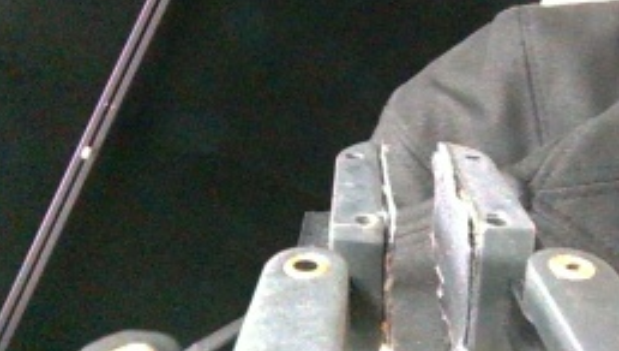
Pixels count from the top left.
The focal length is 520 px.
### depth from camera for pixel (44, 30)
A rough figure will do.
about 1.07 m

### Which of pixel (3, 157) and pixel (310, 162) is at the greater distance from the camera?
pixel (310, 162)

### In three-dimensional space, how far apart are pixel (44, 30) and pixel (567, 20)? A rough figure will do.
about 1.08 m

